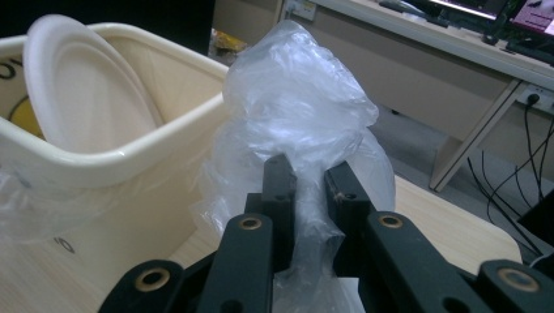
Query: Relative to the camera, is the point at (x=525, y=189) nearer than the point at (x=550, y=140)?
Result: no
Query: Find any bag. Give the pixel, then the depth in centimetres.
Result: (x=294, y=98), 12.3 centimetres
Query: For this image, determine the depth of the bin at (x=98, y=162).
Result: 13.8 centimetres
Query: Where in the image do you see a white plate, and how far from the camera (in centimetres)?
Result: (x=84, y=85), 20.1 centimetres
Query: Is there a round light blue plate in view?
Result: no
